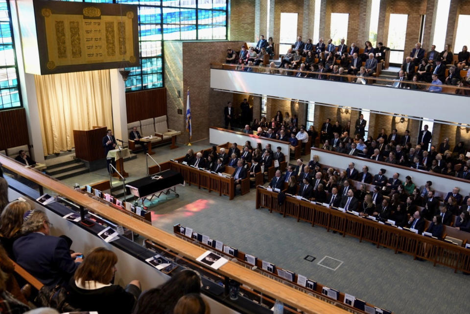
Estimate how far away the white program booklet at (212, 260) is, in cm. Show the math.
Endpoints: (196, 259), (227, 260)
Actual span ≈ 21.7 cm
Apparent span = √((227 − 196)² + (260 − 259)²) = 31 px
Focal length ≈ 430 px
Depth = focal length × actual span ÷ apparent span = 430 × 21.7 ÷ 31 = 301.0 cm
